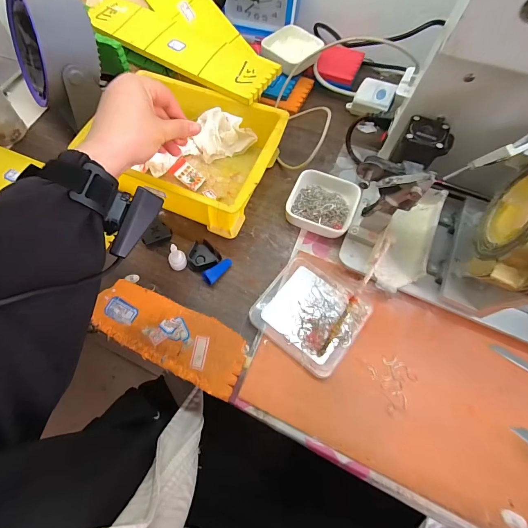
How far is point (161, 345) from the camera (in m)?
0.359
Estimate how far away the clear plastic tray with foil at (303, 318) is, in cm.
36.9
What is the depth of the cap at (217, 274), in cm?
39.8
